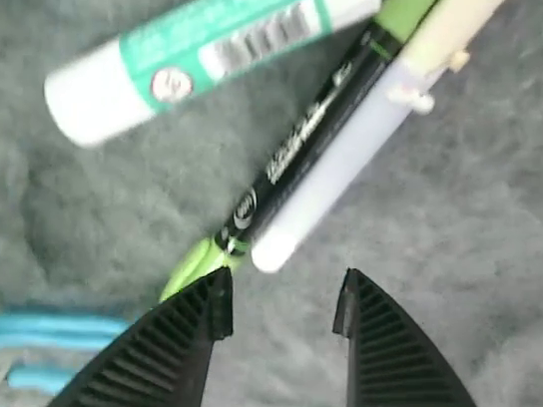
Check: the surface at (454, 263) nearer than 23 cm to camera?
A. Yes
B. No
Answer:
A
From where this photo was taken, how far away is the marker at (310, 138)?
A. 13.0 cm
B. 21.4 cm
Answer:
A
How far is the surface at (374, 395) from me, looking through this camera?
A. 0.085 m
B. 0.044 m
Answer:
A
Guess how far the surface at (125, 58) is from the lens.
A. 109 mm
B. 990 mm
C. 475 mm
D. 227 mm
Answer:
A
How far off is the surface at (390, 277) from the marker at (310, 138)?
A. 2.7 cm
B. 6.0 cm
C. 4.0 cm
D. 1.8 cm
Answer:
B
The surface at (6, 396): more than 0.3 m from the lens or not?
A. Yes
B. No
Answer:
B
